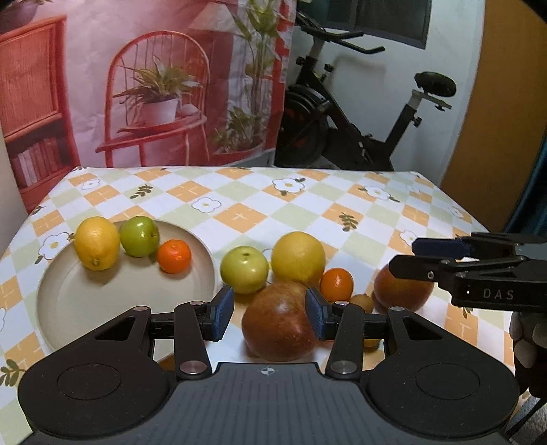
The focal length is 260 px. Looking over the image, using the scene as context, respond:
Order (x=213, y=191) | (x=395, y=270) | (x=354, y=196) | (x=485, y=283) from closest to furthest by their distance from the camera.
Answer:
1. (x=485, y=283)
2. (x=395, y=270)
3. (x=213, y=191)
4. (x=354, y=196)

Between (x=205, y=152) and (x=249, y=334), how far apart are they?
97.1 cm

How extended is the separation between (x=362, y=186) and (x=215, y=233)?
321mm

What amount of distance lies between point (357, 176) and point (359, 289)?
1.067ft

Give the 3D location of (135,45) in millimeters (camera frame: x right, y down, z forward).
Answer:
(-396, -554, 535)

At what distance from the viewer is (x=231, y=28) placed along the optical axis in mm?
760

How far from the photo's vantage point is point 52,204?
0.33 meters

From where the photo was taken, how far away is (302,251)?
242 mm

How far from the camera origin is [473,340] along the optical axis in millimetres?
209

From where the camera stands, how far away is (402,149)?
1.31 m

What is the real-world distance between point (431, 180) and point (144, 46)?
5.070 feet

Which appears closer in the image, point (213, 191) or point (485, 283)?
point (485, 283)

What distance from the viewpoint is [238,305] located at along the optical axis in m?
0.24

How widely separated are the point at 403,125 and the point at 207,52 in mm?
910

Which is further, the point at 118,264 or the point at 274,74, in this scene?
the point at 274,74

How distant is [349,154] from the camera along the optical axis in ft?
4.14

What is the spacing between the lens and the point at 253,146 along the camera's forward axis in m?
1.24

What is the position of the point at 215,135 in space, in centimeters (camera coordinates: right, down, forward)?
(-22.0, -40.4, 101.6)

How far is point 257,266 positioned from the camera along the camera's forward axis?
23.8cm

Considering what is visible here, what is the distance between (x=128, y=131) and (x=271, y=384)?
856 millimetres

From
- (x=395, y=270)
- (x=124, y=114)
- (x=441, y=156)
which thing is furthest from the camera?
(x=441, y=156)

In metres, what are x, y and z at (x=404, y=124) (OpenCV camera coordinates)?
(0.640, -0.501, 1.001)
